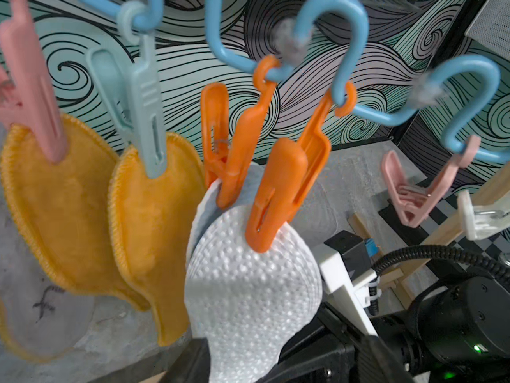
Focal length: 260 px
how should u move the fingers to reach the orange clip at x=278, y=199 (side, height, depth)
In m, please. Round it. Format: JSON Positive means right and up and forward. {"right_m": 0.00, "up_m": 0.04, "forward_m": 0.02}
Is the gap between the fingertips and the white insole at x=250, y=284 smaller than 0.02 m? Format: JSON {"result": false}
